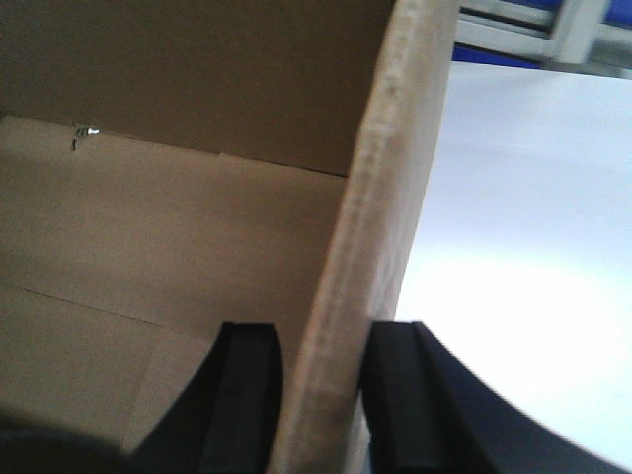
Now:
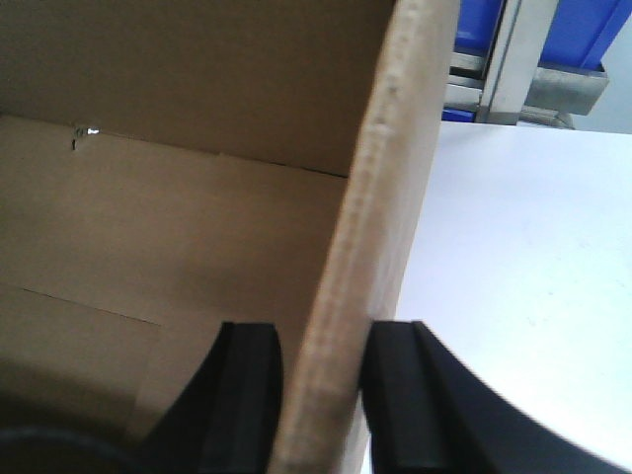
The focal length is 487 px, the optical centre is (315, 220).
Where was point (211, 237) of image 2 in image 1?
[219, 240]
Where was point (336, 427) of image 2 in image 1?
on the gripper
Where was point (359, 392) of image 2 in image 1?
on the gripper
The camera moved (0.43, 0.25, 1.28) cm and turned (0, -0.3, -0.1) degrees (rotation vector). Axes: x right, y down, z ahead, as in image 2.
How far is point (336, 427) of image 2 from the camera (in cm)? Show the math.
In image 1: it moves with the camera, so can't triangulate
Depth by eye ≈ 8.2 cm
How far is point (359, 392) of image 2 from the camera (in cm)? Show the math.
In image 1: it moves with the camera, so can't triangulate
Depth by eye ≈ 9.8 cm
